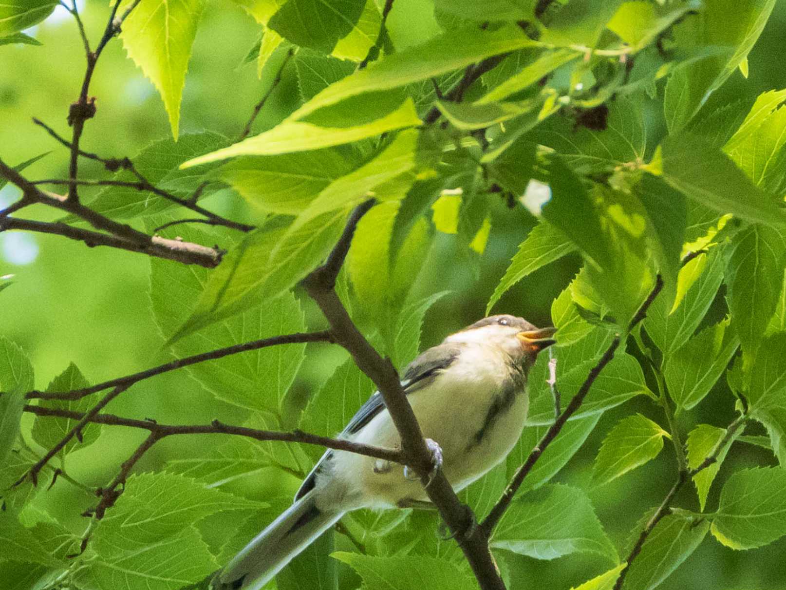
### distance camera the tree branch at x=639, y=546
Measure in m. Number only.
0.542

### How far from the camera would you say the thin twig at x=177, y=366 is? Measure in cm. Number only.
45.7

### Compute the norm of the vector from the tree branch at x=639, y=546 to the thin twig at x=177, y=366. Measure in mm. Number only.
172

